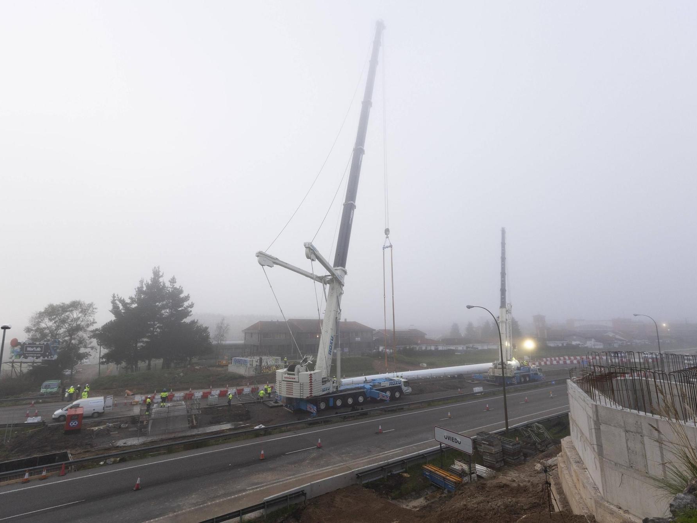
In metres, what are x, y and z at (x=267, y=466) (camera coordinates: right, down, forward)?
(-3.53, 8.93, 15.11)

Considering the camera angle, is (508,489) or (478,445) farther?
(478,445)

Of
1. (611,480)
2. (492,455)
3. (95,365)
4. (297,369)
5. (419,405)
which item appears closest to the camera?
(611,480)

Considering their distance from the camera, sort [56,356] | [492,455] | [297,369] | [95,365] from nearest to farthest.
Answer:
1. [492,455]
2. [297,369]
3. [56,356]
4. [95,365]

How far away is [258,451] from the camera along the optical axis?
1706 cm

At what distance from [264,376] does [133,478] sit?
2823 cm

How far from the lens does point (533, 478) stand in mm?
13750

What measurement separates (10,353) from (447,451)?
43670 millimetres

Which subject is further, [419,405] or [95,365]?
[95,365]

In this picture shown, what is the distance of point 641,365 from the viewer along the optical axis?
9.45 meters

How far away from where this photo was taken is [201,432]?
66.2 feet

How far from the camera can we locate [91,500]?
12.3 metres

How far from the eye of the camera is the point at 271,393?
1185 inches

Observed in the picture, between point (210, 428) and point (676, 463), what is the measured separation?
21576mm

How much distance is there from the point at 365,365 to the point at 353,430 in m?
32.5

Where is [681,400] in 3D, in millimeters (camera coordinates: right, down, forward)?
(7452, 3125, 7807)

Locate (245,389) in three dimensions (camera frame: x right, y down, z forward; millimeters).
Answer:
(-9267, 11549, 31182)

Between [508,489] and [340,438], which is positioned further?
[340,438]

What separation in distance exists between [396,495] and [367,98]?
89.8ft

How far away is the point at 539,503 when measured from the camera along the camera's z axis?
35.0ft

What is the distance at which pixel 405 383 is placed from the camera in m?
30.4

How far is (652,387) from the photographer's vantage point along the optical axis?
12945 mm

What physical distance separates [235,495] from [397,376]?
26152 millimetres
